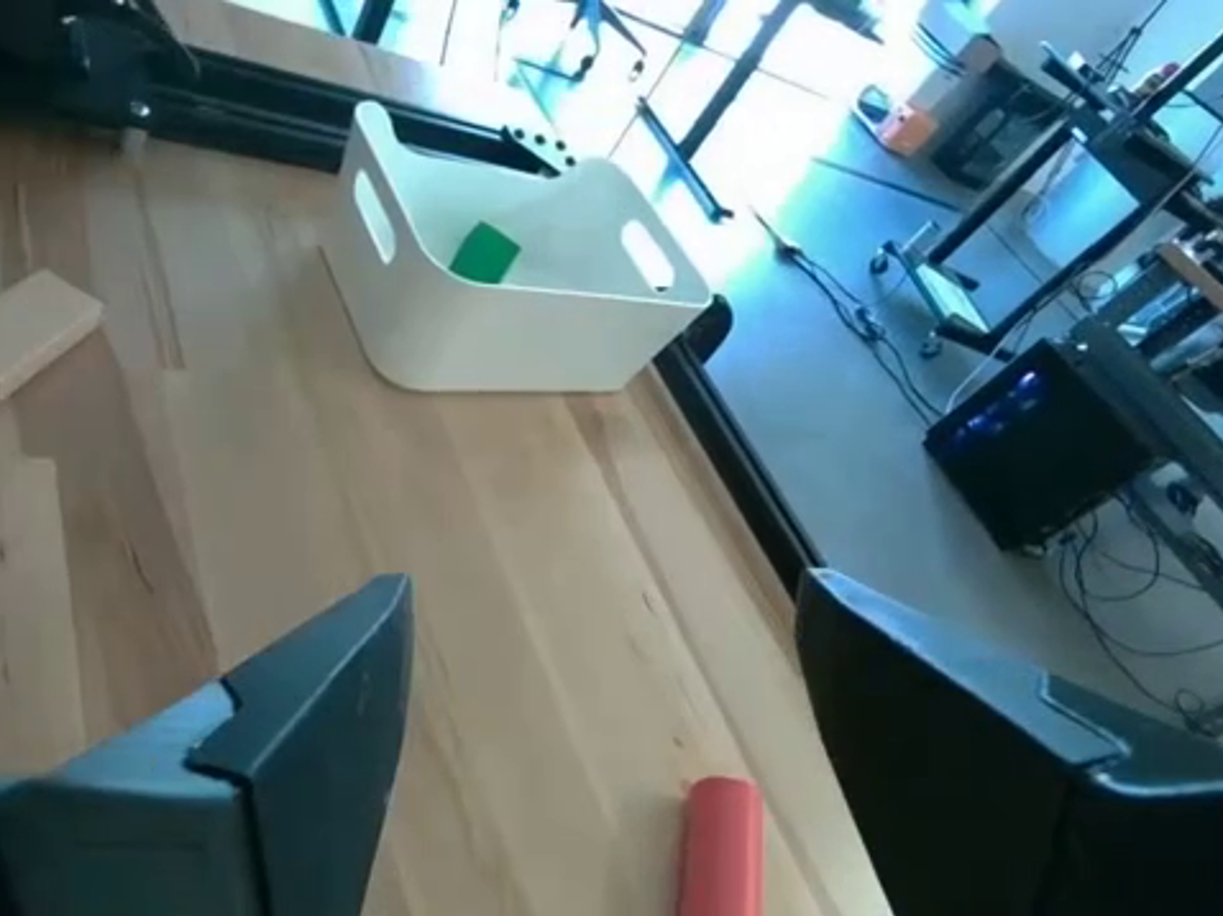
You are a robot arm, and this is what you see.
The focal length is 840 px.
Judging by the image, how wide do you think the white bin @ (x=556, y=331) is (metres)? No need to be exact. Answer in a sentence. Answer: Edge to edge, the white bin @ (x=556, y=331) spans 0.21 metres.
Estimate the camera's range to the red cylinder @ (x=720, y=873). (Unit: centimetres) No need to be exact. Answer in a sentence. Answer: Relative to the camera, the red cylinder @ (x=720, y=873) sits at a depth of 32 centimetres.
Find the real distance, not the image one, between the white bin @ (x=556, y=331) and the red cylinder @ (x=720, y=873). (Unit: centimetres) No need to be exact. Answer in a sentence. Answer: The estimated distance from the red cylinder @ (x=720, y=873) to the white bin @ (x=556, y=331) is 26 centimetres.
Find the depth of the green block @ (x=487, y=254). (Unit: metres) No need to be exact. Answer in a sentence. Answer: Seen from the camera, the green block @ (x=487, y=254) lies at a depth of 0.51 metres.
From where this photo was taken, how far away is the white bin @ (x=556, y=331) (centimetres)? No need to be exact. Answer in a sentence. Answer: The white bin @ (x=556, y=331) lies at roughly 44 centimetres from the camera.
